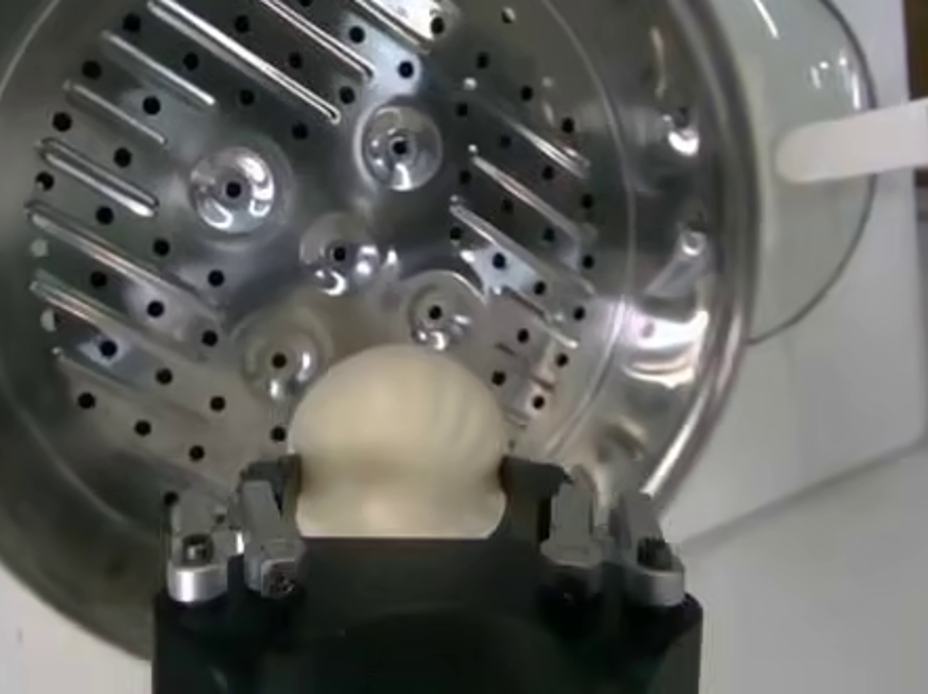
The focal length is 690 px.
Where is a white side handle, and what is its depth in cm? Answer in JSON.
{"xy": [920, 133], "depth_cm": 46.2}
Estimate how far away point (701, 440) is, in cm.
26.9
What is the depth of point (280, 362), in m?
0.298
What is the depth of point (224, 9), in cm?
26.6
